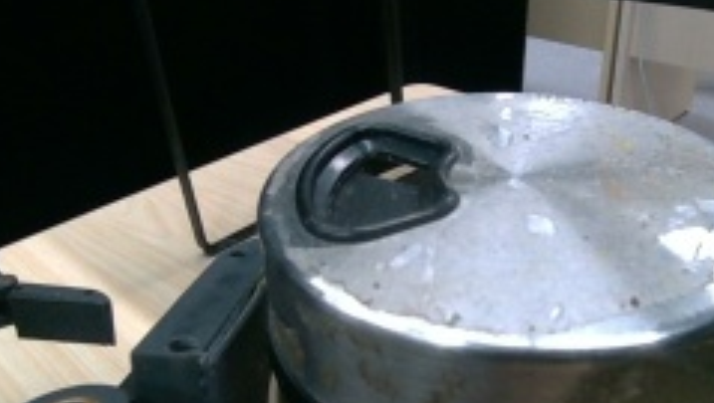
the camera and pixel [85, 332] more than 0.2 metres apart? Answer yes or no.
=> Yes
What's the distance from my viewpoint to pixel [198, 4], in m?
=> 1.320 metres
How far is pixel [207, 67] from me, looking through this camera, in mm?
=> 1379 millimetres
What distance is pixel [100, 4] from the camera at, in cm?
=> 125.3 centimetres
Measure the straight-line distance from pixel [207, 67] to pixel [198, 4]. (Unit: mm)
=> 124 millimetres
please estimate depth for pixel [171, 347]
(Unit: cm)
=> 7.2 centimetres
